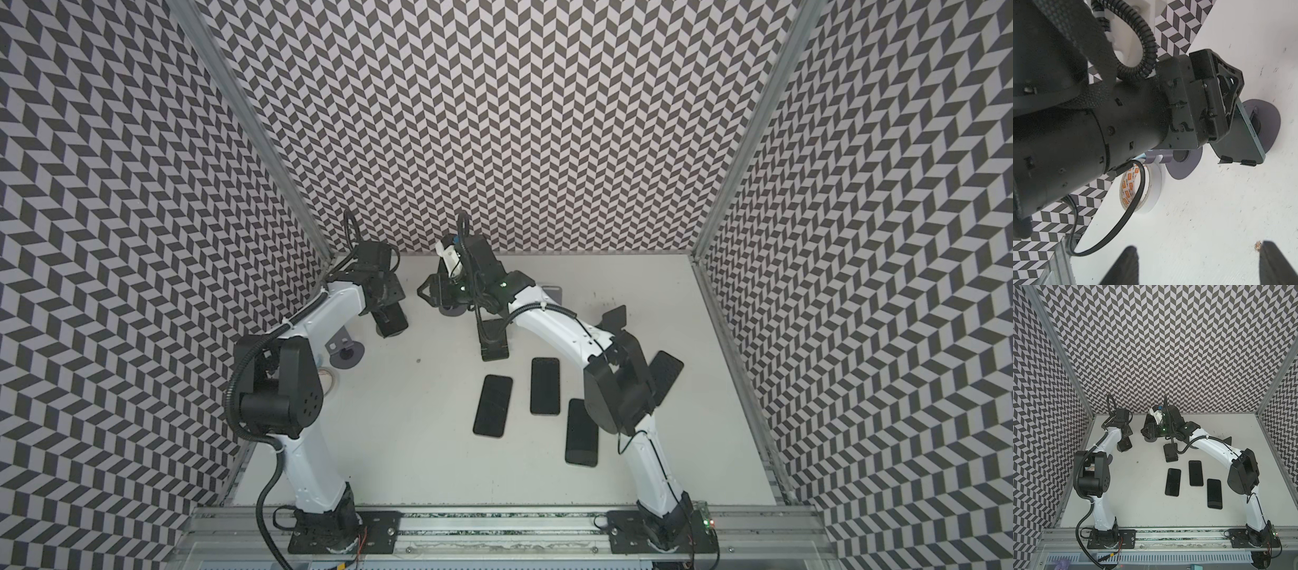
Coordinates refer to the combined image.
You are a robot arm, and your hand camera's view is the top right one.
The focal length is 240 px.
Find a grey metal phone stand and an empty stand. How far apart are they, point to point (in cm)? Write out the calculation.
Grey metal phone stand: pixel (1270, 122), depth ≈ 33.9 cm
Empty stand: pixel (1180, 160), depth ≈ 41.8 cm
Gap across the image ≈ 14.3 cm
Depth gap = 41.8 − 33.9 = 7.9 cm
Straight-line distance = √(gap across the image² + depth gap²) = √(14.3² + 7.9²) = 16.3 cm
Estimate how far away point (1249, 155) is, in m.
0.303
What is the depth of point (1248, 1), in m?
0.442
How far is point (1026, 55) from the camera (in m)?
0.099
